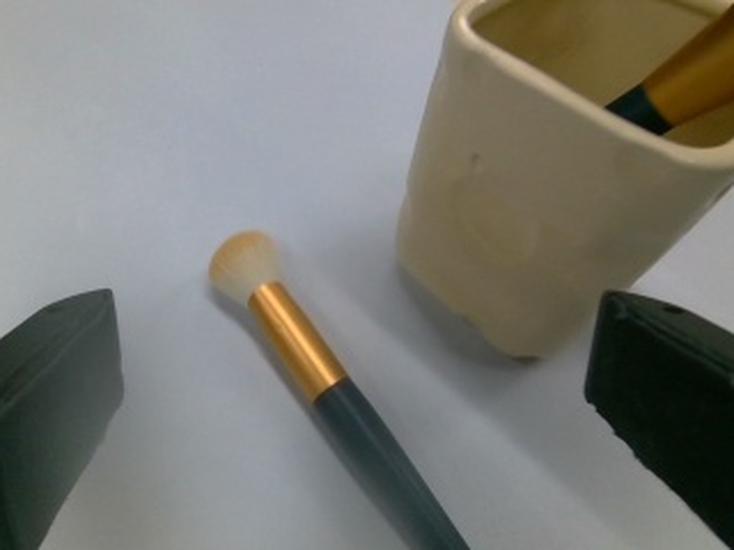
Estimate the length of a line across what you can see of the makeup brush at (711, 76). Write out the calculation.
Physical size ~ 2.0 cm
Endpoints: (694, 38), (724, 104)
Size in the image = sqrt((724 - 694)**2 + (104 - 38)**2) = 72 px
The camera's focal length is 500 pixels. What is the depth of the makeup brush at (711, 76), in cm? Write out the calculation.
Distance from the camera = focal length * physical size / size in the image = 500 * 2.0 / 72 = 13.9 cm
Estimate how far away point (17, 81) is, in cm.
28.9
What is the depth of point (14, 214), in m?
0.233
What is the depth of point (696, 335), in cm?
7.5
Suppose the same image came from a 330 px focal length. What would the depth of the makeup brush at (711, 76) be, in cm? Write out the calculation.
Distance from the camera = focal length * physical size / size in the image = 330 * 2.0 / 72 = 9.2 cm
